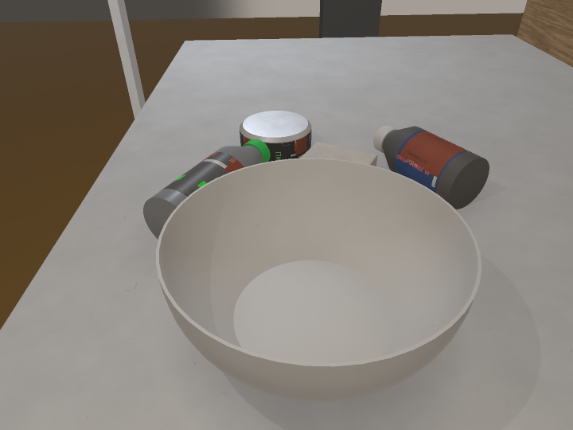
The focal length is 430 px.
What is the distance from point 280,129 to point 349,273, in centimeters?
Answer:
22
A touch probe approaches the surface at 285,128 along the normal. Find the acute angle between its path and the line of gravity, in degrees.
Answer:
0
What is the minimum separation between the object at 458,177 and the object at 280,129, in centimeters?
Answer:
7
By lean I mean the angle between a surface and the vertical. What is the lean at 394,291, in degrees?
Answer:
50
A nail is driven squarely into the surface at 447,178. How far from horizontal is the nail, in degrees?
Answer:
23
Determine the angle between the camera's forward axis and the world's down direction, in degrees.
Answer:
54
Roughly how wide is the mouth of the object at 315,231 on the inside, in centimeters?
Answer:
19
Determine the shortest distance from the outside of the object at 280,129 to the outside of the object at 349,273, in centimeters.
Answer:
14
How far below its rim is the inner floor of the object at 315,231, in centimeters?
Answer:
7
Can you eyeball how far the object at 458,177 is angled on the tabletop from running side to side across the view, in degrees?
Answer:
59
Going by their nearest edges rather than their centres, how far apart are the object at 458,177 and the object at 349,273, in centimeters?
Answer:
9
